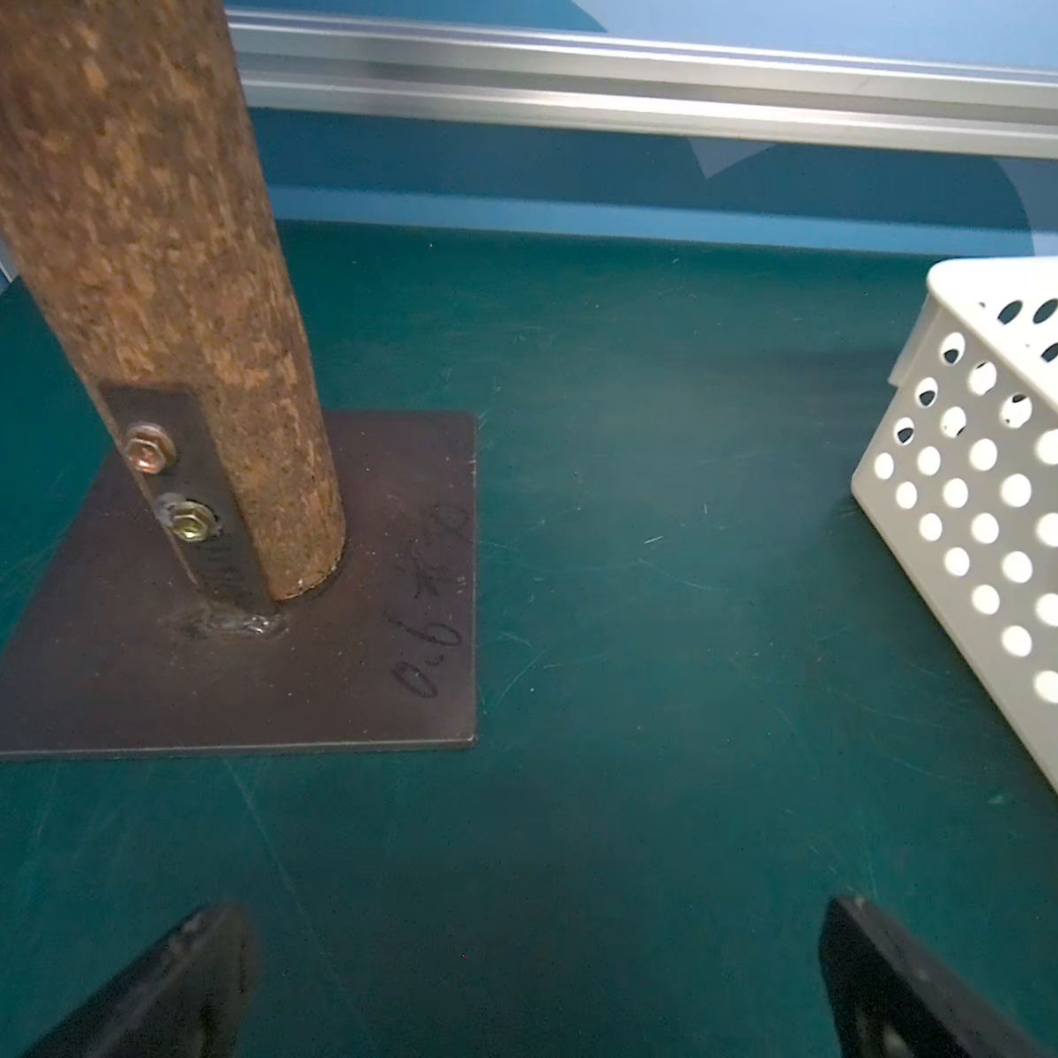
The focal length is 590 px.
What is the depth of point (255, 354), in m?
0.127
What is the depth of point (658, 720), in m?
0.176
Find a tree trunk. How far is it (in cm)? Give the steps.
Location: (136, 274)
Opposite edges: (47, 323), (269, 203)
Apparent span = √((269 − 47)² + (323 − 203)²) = 252 px
Real span ≈ 4.7 cm
Distance from the camera = focal length × real span ÷ apparent span = 590 × 4.7 ÷ 252 = 11.0 cm
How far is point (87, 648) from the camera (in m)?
0.175
